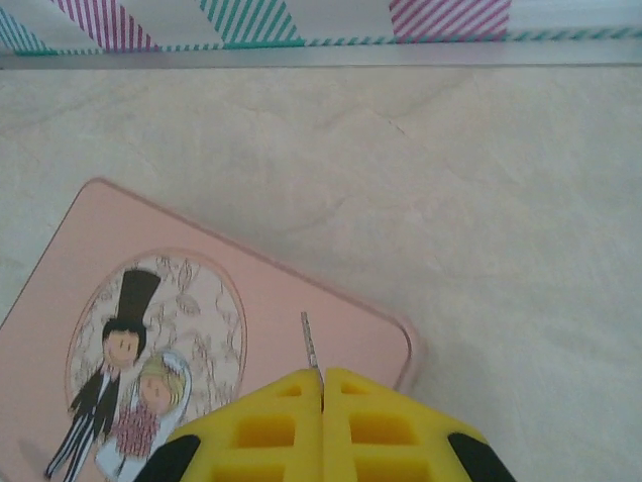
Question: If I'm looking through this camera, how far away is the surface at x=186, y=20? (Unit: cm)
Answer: ~38.2 cm

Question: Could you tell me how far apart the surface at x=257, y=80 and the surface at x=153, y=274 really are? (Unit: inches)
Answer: ~8.5 in

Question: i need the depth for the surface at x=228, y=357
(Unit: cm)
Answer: ~19.5 cm

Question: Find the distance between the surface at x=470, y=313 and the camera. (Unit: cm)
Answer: ~24.7 cm

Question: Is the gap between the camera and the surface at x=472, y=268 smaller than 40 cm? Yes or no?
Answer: Yes

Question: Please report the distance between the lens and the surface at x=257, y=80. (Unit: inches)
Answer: ~14.1 in

